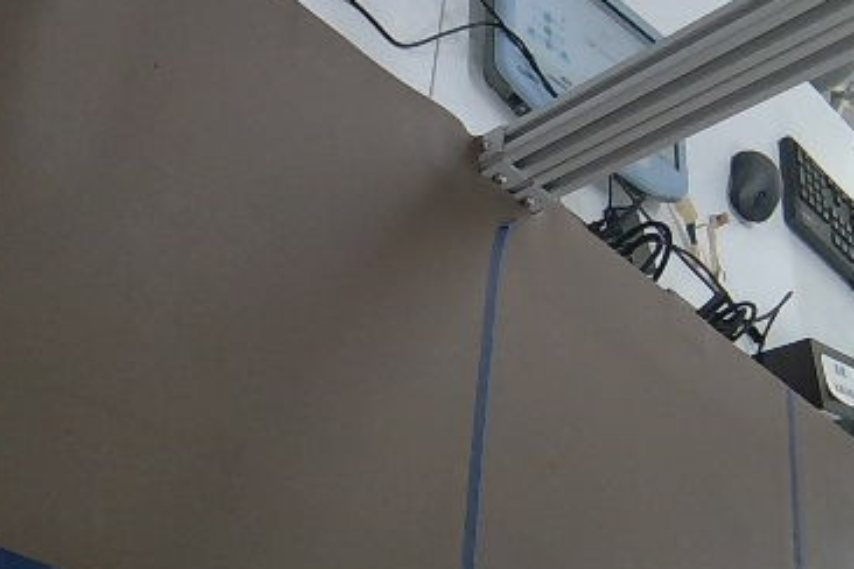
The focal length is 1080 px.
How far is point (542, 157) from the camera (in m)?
0.74
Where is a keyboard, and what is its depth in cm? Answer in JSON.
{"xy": [820, 208], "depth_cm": 141.5}
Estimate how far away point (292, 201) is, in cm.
63.4
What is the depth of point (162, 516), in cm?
51.1
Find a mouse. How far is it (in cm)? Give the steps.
Location: (752, 171)
Opposite edges: (754, 152), (754, 222)
Size in pixels = 222 - 152 = 70 px
Real size: about 8.8 cm
Distance from the camera = focal length * real size / size in pixels = 1080 * 8.8 / 70 = 135.8 cm
